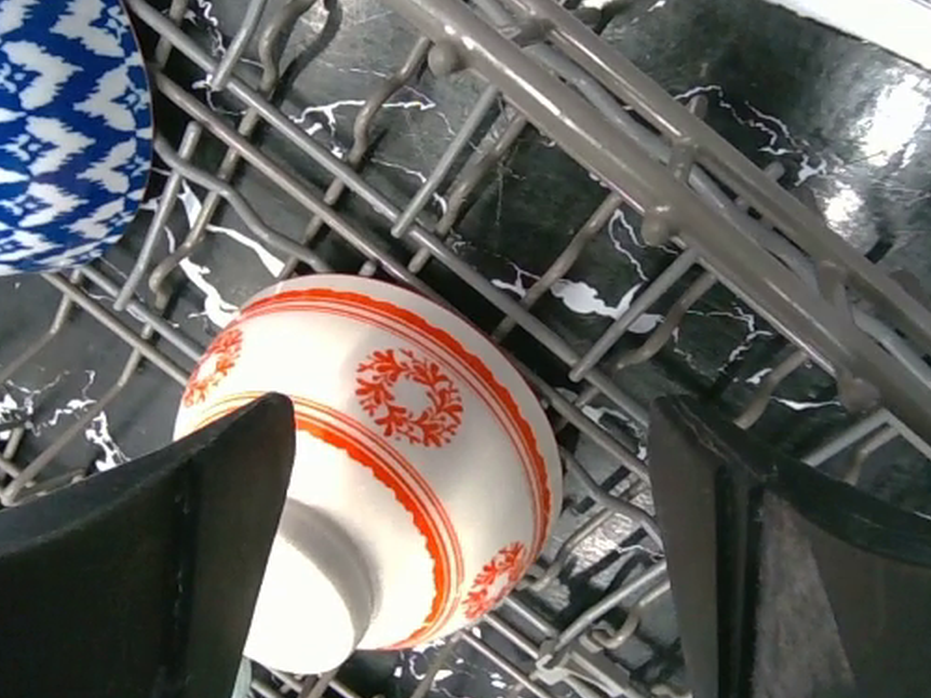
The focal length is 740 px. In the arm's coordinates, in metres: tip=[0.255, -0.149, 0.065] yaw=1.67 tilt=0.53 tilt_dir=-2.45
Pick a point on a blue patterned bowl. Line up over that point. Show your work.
Blue patterned bowl: at (32, 93)
Spot straight below the gripper: (537, 306)
Gap right in the picture ≈ -0.109 m
Gap up in the picture ≈ 0.055 m
Picture right, in the arm's axes = (cos(yaw), sin(yaw)) = (cos(1.67), sin(1.67)) = (-0.099, 0.995)
Picture up, in the arm's axes = (-sin(yaw), cos(yaw)) = (-0.995, -0.099)
Move = gap right · picture right + gap up · picture up = -0.109 · (-0.099, 0.995) + 0.055 · (-0.995, -0.099) = (-0.044, -0.114) m
Target = tip + move = (0.255, -0.149) + (-0.044, -0.114) = (0.211, -0.263) m
Length of the move = √((-0.044)² + (-0.114)²) = 0.122 m
Lined up before the move (within 0.02 m)? 0.122 ≥ 0.02, so no
